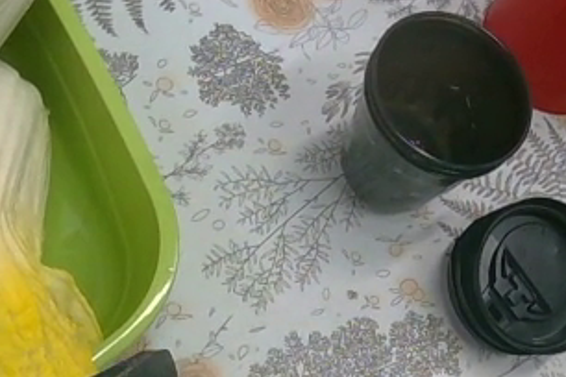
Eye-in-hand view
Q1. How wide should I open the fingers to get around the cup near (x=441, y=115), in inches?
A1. 4.0 in

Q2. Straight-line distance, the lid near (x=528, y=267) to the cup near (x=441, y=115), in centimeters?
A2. 10.4 cm

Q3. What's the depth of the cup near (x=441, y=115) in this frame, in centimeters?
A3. 43.1 cm

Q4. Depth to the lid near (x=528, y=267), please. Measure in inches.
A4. 17.2 in

